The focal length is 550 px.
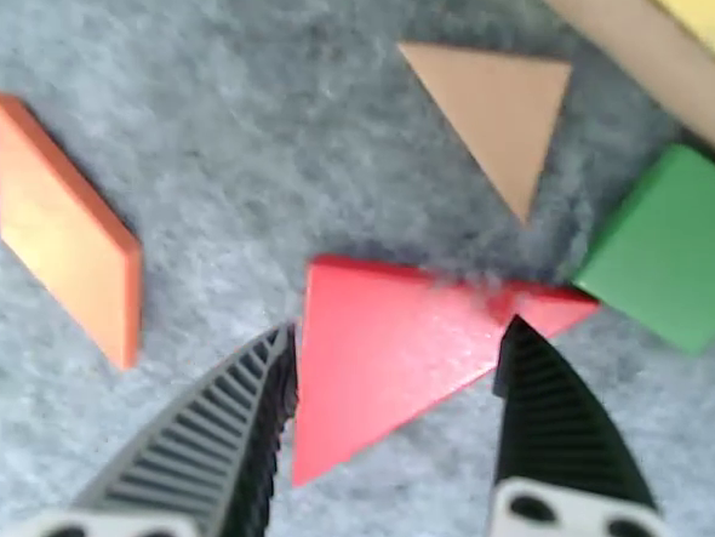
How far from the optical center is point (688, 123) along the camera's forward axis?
116 millimetres

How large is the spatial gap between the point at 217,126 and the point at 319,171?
0.086ft

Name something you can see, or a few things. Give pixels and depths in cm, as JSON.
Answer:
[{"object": "tan triangle", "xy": [496, 104], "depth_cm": 12.0}, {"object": "green square", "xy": [671, 250], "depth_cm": 12.0}, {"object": "orange parallelogram", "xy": [66, 226], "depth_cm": 13.9}, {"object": "red triangle", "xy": [411, 342], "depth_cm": 14.3}]

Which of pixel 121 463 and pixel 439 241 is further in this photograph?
pixel 439 241

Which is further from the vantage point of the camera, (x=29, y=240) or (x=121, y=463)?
(x=29, y=240)

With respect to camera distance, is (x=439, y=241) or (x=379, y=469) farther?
(x=379, y=469)

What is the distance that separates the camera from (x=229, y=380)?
0.103 meters

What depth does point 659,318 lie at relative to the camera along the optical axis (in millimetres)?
127

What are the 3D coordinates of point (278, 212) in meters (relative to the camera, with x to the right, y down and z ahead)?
(-0.020, -0.014, 0.135)

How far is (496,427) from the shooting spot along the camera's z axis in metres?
0.151

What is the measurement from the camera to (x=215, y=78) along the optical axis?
0.413 feet

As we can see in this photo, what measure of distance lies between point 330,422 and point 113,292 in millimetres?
68

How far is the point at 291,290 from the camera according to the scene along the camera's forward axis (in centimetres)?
14.2

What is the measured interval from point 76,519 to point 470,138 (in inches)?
4.00

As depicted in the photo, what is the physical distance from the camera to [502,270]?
13.6cm

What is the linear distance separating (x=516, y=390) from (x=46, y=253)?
4.80 inches

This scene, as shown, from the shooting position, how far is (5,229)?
0.469 ft

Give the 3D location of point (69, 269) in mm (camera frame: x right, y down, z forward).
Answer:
(-76, 0, 144)
